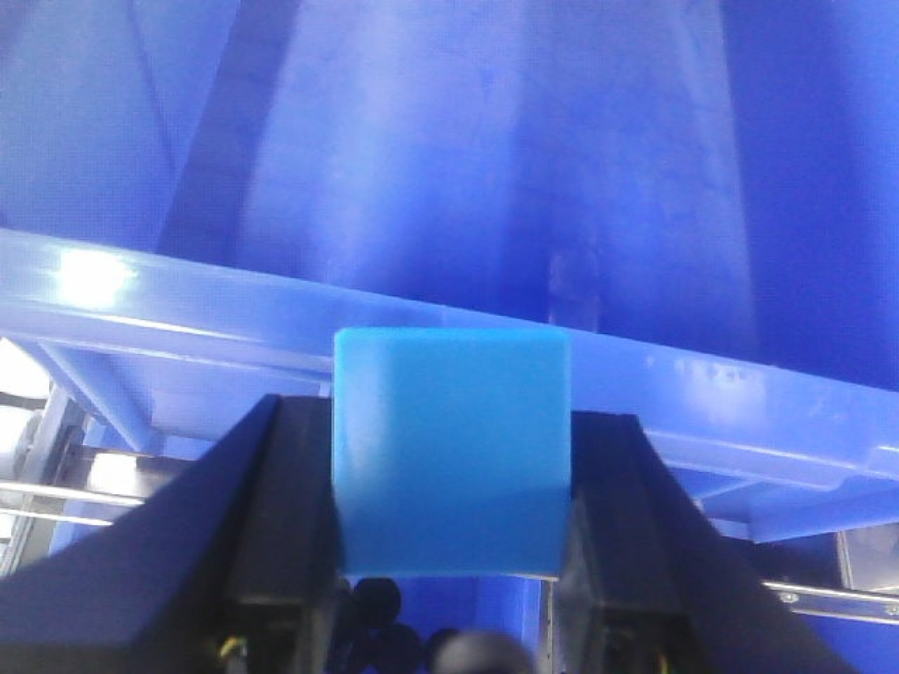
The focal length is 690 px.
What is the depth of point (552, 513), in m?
0.096
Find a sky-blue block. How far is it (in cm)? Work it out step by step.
Position in the image: (454, 417)
Endpoints: (451, 330), (451, 575)
Apparent size = 575 - 330 = 245 px
Real size ≈ 3.5 cm
Distance = focal length · real size / apparent size = 690 · 3.5 / 245 = 9.9 cm
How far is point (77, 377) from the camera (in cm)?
18.1
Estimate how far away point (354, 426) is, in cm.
9.6
